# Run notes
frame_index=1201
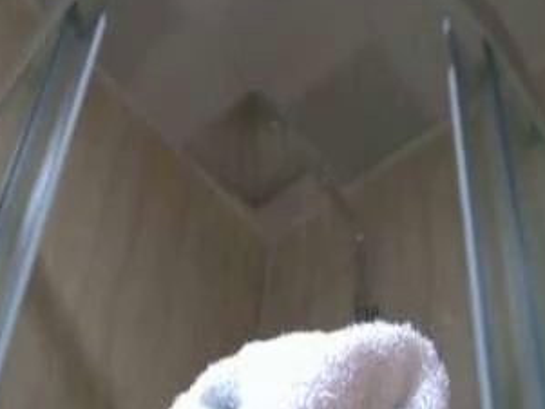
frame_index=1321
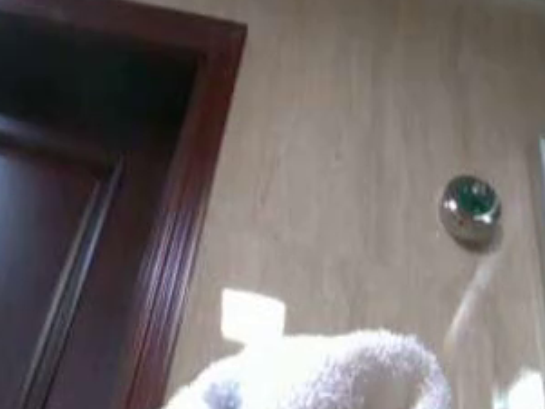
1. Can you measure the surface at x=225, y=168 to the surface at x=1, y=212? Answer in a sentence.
It's about 0.40m.
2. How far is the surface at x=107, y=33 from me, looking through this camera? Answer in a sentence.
I'd estimate 1.08m.
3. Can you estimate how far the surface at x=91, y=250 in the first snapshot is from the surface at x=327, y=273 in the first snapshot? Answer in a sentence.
I'd say 0.59m.
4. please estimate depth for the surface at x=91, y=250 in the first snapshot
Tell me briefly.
Maybe 1.31m.
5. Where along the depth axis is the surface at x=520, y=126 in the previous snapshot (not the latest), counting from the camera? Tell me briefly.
About 0.89m.
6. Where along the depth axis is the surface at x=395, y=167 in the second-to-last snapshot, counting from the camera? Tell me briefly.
Around 1.50m.
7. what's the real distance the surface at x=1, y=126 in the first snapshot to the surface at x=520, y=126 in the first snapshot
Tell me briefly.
Close to 0.88m.
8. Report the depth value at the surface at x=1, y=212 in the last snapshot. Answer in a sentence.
It's about 0.99m away.
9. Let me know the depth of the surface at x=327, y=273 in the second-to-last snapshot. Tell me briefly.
Roughly 1.52m.
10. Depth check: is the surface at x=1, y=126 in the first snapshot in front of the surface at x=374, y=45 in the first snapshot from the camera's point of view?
Yep
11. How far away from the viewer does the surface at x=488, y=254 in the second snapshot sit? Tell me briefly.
About 0.91m.
